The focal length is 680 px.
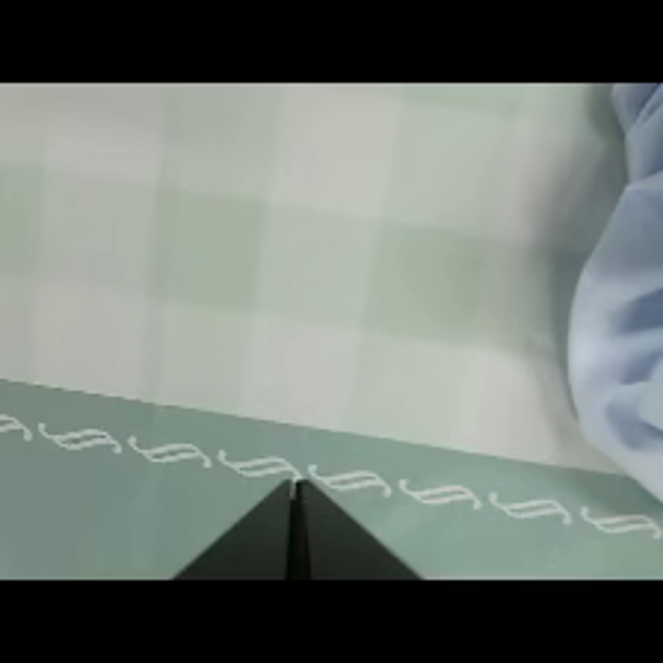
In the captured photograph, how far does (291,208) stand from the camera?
24.7 centimetres

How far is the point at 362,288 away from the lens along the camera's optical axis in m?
0.254

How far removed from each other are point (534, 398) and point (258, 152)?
140 millimetres

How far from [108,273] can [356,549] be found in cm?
15.8

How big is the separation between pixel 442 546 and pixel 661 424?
0.317 ft

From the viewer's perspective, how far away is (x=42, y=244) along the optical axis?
0.835ft

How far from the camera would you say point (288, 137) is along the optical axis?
24.0 cm

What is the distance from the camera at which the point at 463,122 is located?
0.237 metres

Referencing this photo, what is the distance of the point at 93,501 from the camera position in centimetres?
28.4

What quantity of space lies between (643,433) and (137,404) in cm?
19.5

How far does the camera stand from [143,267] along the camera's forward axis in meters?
0.256

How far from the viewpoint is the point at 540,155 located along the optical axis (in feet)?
0.785

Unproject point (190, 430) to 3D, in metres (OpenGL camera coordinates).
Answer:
(-0.039, -0.025, -0.274)

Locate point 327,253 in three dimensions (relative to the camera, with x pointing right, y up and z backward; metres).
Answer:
(0.015, 0.043, -0.252)

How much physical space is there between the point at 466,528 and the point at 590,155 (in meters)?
0.151

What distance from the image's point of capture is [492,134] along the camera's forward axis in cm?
23.8

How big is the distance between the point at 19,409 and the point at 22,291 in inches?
1.91

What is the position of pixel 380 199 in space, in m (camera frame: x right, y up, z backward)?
(0.033, 0.061, -0.245)
